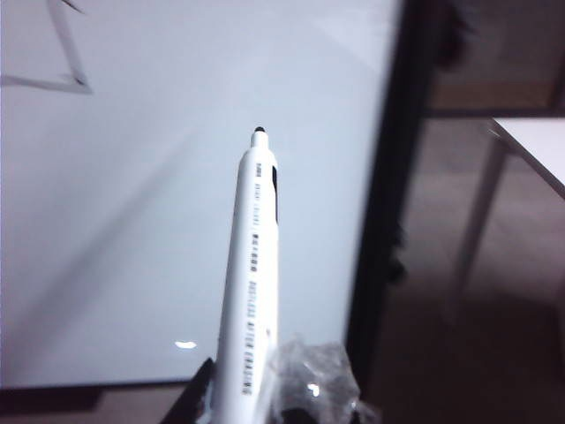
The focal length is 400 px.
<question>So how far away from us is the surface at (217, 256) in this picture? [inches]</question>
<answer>I'd say 16.7 inches.</answer>
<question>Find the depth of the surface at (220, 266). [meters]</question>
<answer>Somewhere near 0.433 meters.</answer>
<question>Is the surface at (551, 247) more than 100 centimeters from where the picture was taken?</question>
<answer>yep</answer>
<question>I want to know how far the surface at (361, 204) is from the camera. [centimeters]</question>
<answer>Looks like 39.7 centimeters.</answer>
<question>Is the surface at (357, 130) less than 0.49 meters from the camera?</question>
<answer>yep</answer>
